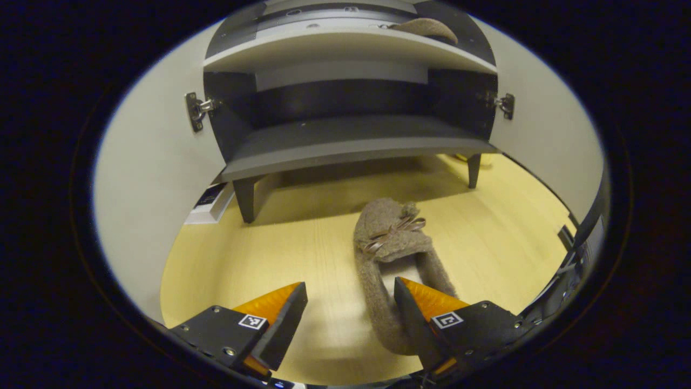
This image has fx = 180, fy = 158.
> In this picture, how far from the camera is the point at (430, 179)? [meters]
About 0.346 m.
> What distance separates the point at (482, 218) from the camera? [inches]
9.5 in, roughly.
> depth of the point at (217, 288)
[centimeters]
16.3 cm or so.
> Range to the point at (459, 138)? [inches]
9.6 in, roughly.
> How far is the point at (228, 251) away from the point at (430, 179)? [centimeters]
About 42.4 cm, straight-line.
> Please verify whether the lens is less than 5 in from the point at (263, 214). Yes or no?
no
